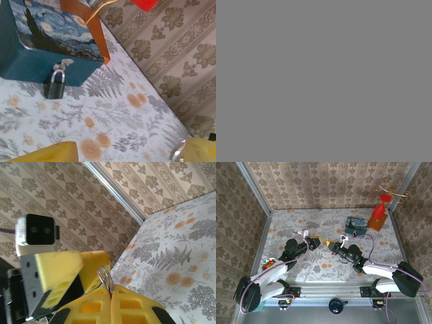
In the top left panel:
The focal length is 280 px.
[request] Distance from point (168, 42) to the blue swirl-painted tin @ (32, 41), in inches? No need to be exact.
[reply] around 19 inches
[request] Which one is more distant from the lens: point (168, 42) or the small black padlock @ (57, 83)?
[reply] point (168, 42)
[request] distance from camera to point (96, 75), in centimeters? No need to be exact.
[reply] around 61 centimeters
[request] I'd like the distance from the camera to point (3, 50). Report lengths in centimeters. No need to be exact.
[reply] around 42 centimeters
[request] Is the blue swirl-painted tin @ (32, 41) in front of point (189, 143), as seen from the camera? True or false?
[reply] false
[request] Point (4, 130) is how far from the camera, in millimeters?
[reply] around 378 millimeters
